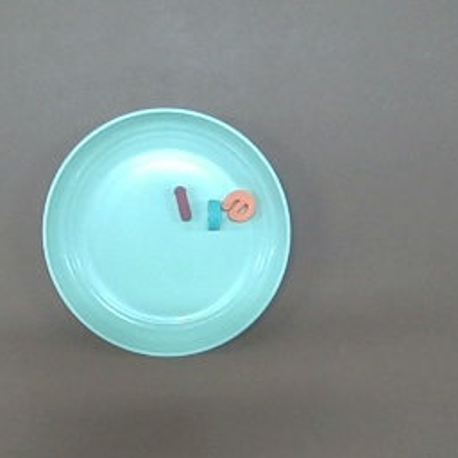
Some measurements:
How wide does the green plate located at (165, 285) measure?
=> approximately 197 millimeters
